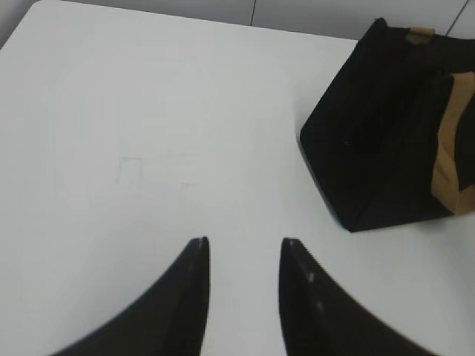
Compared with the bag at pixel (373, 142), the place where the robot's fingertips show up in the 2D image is lower.
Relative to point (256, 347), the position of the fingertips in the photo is higher.
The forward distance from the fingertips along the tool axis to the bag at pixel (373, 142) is 27.1 cm.
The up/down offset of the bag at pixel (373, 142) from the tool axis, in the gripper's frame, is 3.8 cm down.
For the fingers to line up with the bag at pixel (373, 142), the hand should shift 13.8 cm right.
